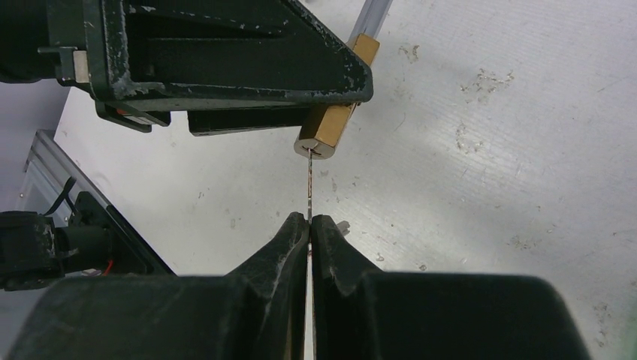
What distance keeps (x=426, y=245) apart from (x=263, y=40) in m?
0.224

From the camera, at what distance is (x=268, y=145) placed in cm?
35.5

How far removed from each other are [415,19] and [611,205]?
0.679 ft

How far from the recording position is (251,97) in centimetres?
10.5

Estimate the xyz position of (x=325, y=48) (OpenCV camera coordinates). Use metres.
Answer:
(0.003, -0.046, 0.114)

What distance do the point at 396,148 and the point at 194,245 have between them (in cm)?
27.2

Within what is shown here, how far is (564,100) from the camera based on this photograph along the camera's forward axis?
0.769ft

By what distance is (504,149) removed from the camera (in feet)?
0.823

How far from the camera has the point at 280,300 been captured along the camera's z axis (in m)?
0.063

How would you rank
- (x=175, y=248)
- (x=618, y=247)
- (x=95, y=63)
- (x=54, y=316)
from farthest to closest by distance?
(x=175, y=248) → (x=618, y=247) → (x=95, y=63) → (x=54, y=316)

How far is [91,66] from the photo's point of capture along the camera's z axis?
8.5 cm

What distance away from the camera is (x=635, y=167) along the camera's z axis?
215 mm

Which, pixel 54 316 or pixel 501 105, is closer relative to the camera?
pixel 54 316

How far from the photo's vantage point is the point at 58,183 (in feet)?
1.809

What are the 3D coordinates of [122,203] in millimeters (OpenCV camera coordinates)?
(-284, 36, 474)

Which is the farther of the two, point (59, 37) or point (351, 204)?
point (351, 204)

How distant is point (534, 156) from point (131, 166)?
0.486 m
